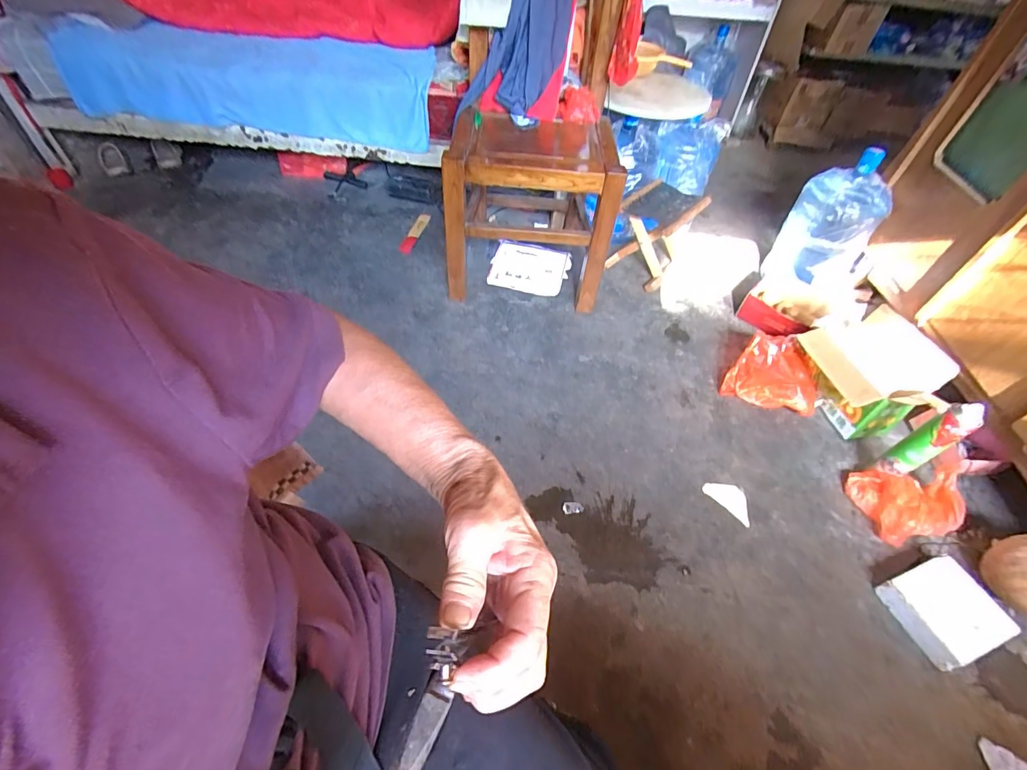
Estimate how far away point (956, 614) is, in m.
0.889
